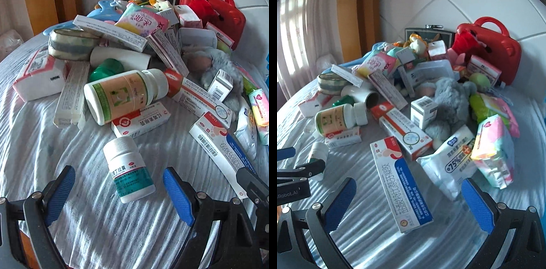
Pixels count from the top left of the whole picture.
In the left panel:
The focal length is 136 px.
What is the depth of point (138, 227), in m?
0.11
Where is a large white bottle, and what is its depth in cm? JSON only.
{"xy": [125, 95], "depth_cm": 14.2}
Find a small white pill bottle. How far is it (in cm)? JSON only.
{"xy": [129, 172], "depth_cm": 11.2}
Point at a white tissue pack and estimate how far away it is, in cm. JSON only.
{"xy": [39, 80], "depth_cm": 16.9}
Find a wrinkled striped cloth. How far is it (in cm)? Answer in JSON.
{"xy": [8, 137], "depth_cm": 15.7}
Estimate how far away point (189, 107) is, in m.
0.18
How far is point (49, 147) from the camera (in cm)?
15.4
